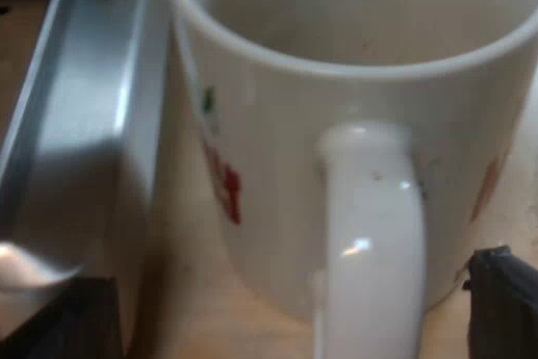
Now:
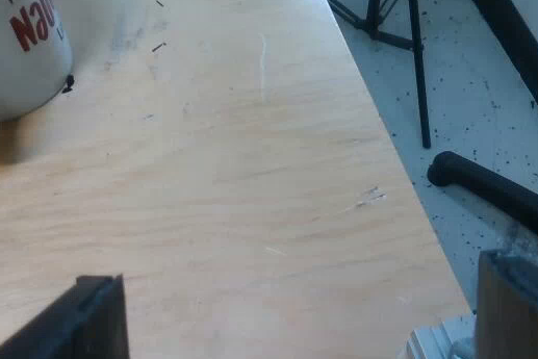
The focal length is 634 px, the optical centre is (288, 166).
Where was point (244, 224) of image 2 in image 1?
out of view
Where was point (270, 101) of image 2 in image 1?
out of view
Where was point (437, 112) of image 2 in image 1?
out of view
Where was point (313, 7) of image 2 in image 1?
out of view
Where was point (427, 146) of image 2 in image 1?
out of view
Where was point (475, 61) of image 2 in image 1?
out of view
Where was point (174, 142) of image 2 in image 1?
out of view
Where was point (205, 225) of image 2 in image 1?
out of view
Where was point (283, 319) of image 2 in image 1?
out of view
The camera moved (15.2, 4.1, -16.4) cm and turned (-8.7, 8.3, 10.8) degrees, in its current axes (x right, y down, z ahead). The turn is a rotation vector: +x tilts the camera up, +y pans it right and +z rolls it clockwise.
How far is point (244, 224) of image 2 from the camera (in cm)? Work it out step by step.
Match in image 1: out of view, so can't triangulate
Depth ≈ 31.8 cm
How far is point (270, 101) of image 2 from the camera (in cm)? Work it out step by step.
Match in image 1: out of view, so can't triangulate
Depth ≈ 36.1 cm
